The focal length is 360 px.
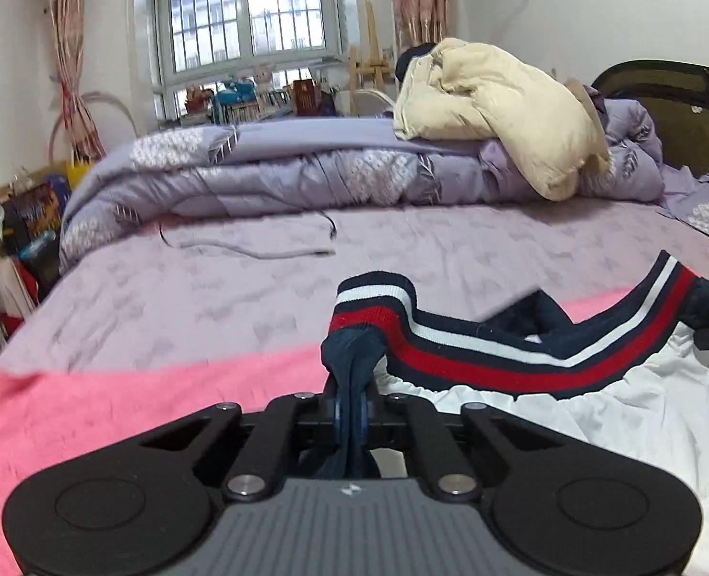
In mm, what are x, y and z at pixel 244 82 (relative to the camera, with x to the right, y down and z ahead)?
(-847, -1595, 2351)

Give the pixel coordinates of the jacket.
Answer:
[568, 415]

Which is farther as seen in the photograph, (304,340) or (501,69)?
(501,69)

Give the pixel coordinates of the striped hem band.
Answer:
(496, 362)

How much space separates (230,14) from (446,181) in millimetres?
2706

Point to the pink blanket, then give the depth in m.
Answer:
[136,405], 0.289 m

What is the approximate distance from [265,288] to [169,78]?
273.6 cm

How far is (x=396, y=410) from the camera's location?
0.100 meters

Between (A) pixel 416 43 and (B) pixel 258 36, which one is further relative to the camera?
(B) pixel 258 36

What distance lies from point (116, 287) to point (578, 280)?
758mm

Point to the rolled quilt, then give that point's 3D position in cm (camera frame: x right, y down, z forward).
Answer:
(304, 184), at (-10.4, -21.9, 73.0)

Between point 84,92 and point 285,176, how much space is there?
1988mm

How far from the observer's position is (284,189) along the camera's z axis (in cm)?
73.0

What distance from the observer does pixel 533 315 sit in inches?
13.16

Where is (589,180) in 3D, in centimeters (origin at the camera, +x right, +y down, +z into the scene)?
(62.6, -29.2, 77.6)

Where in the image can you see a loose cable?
(269, 256)

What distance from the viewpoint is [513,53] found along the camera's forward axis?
1633mm

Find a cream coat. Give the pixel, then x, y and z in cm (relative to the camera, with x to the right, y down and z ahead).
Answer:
(506, 112), at (33.5, -39.0, 67.3)

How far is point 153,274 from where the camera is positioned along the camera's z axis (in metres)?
0.557

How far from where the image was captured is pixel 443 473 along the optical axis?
62 millimetres

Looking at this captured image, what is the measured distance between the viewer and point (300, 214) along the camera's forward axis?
2.475 ft

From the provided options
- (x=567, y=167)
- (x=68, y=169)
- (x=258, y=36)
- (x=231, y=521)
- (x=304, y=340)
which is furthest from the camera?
(x=258, y=36)

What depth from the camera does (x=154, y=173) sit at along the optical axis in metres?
0.700
